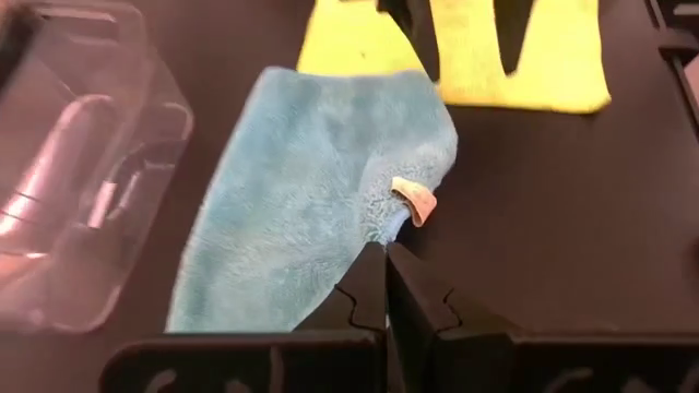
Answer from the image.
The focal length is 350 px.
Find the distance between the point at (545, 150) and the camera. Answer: Relative to the camera, the point at (545, 150) sits at a depth of 31 cm.
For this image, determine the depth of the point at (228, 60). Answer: Along the camera's viewing axis, the point at (228, 60) is 38 cm out.
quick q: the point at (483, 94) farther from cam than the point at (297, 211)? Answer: Yes.
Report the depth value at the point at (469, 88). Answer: From the lens, the point at (469, 88) is about 34 cm away.
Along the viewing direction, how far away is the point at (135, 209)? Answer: The point at (135, 209) has a depth from the camera of 32 cm.
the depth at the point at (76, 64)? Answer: From where the picture was taken, the point at (76, 64) is about 34 cm away.
